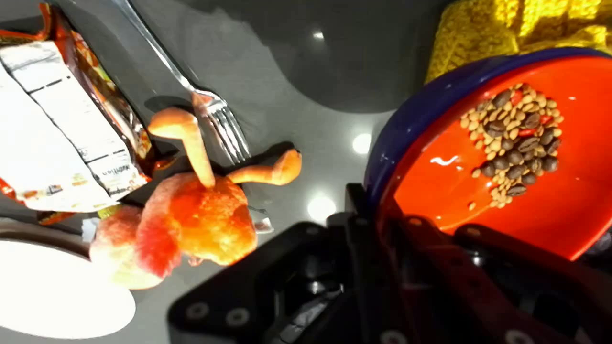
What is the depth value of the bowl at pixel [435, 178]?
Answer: 7.7 inches
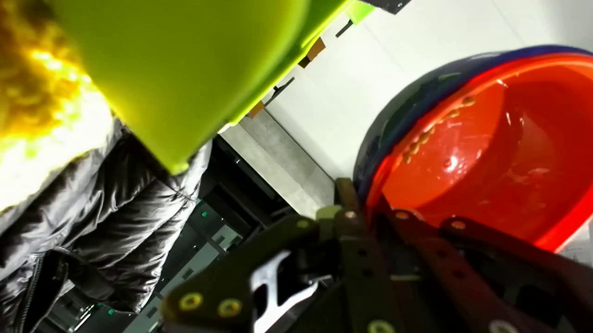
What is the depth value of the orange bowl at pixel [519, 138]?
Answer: 7.5 inches
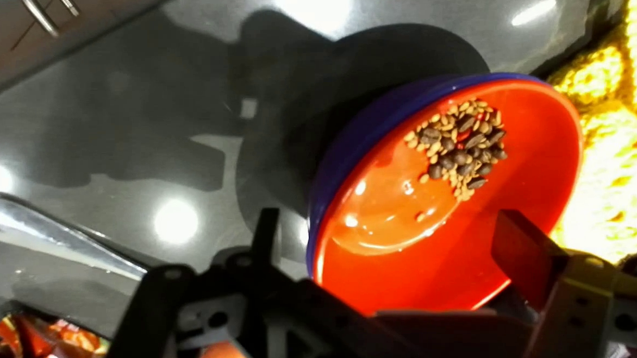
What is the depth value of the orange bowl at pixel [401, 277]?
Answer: 9.0 inches
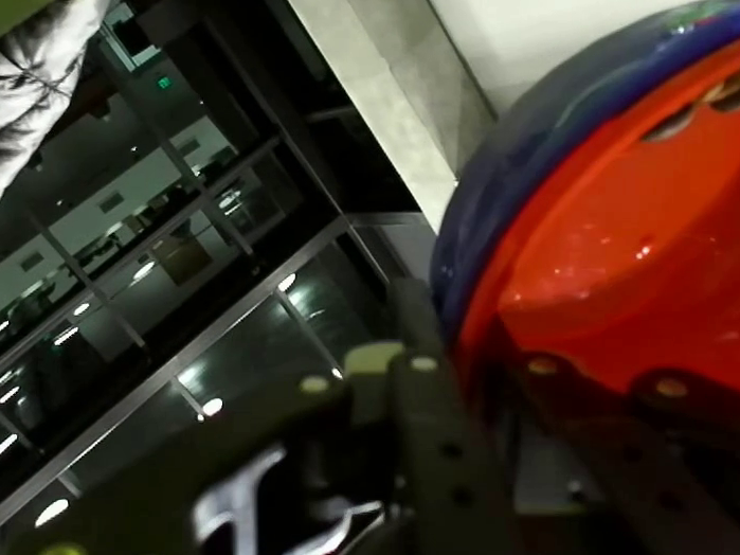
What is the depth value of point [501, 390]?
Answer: 5.3 inches
